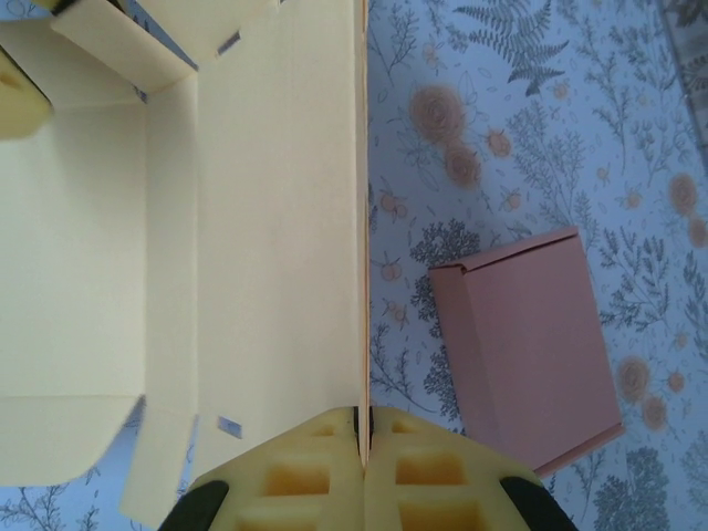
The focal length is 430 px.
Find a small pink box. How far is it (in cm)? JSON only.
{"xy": [522, 334], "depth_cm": 28.2}
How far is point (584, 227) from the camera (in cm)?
36.0
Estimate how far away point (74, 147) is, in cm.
20.3
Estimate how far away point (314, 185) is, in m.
0.118
